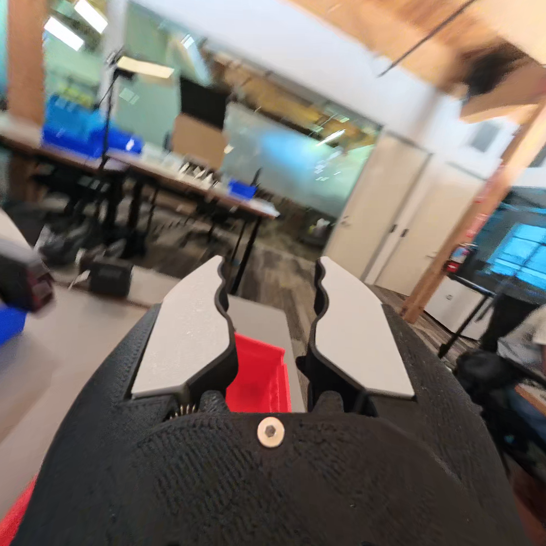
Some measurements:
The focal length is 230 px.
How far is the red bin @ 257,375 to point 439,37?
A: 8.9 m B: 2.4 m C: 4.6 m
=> C
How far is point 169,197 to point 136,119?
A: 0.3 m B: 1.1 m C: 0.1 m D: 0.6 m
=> B
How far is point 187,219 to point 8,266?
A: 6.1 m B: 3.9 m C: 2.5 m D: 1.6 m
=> B
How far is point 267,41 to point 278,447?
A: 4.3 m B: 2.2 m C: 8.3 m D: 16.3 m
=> A
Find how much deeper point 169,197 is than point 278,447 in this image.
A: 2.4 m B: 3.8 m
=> B
